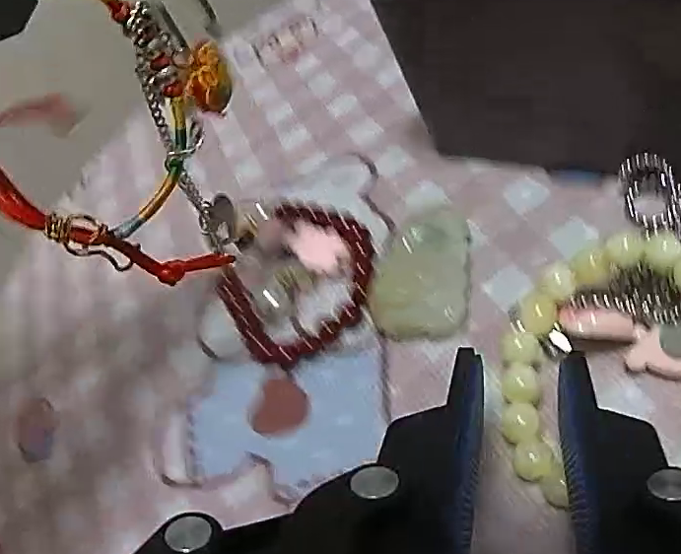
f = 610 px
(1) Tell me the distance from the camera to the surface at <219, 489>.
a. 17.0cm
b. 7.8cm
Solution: a.
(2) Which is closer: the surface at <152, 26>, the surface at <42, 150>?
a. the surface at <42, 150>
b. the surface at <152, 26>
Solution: b.
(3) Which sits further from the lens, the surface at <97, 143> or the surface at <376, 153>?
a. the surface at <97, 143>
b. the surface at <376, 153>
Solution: a.
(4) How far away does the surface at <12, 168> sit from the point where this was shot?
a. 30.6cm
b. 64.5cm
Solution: b.
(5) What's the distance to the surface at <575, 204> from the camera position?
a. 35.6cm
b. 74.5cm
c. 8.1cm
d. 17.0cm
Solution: d.
